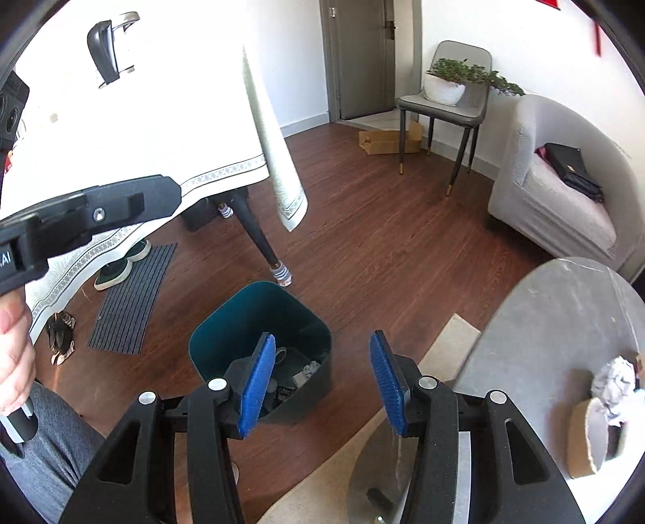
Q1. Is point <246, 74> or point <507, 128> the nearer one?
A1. point <246, 74>

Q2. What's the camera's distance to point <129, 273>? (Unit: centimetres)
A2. 93.2

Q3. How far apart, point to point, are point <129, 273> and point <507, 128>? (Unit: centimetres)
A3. 213.7

